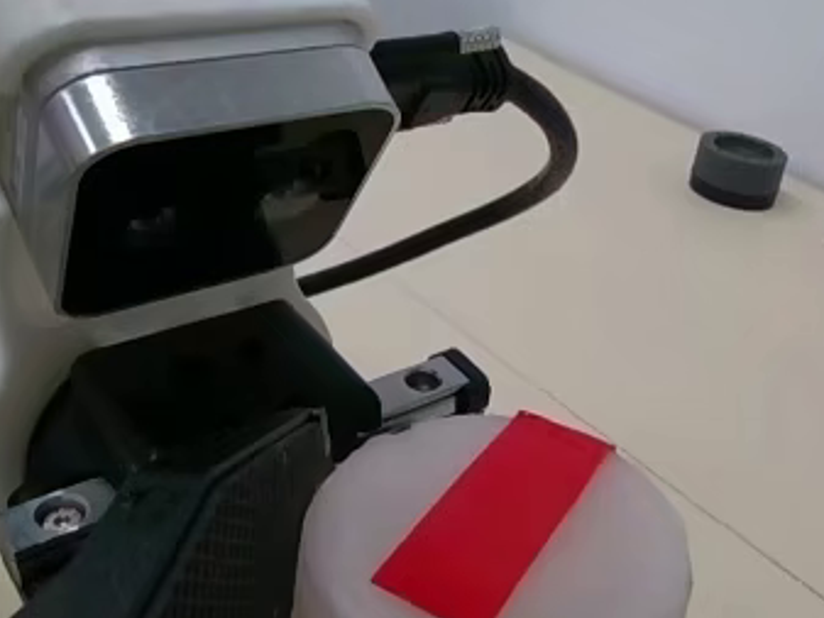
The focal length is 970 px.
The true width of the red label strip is 1.2 centimeters.
